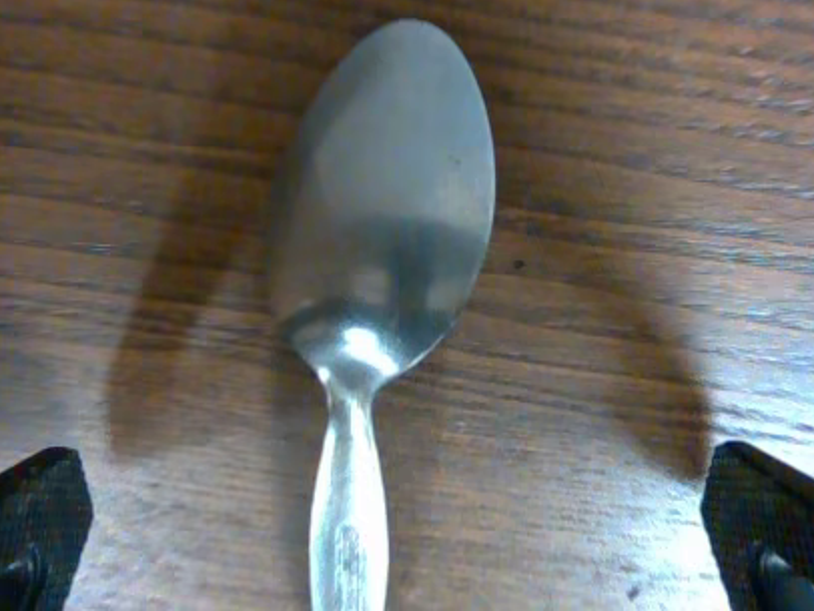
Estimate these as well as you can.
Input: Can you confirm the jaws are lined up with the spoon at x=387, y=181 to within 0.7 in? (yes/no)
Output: No
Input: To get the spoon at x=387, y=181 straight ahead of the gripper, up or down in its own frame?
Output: Up
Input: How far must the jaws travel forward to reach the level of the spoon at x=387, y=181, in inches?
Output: 0.3 in
